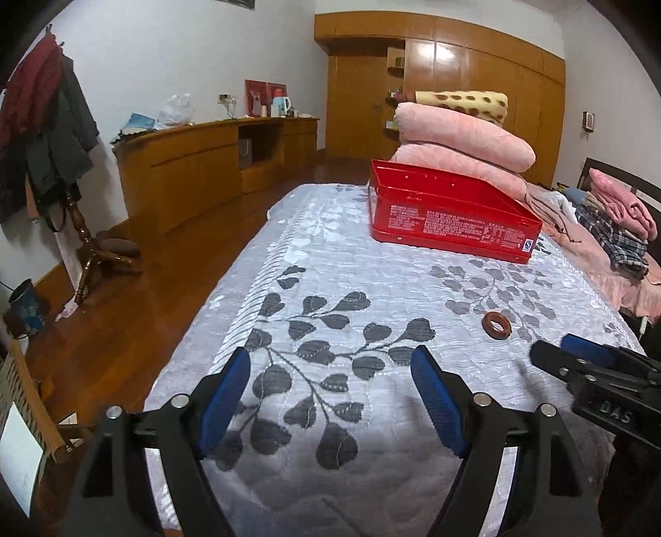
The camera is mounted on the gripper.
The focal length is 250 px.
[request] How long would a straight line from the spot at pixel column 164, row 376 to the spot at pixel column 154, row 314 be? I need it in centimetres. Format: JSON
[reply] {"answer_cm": 98.0}
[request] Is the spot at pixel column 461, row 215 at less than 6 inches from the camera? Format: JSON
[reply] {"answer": false}
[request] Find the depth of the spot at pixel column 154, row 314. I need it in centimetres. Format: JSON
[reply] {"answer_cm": 87.8}
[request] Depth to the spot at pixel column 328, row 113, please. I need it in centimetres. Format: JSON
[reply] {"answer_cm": 350.6}
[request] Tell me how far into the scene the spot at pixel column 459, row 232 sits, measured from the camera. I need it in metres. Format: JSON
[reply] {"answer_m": 0.283}
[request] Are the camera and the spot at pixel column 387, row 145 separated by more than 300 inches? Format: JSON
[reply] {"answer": false}
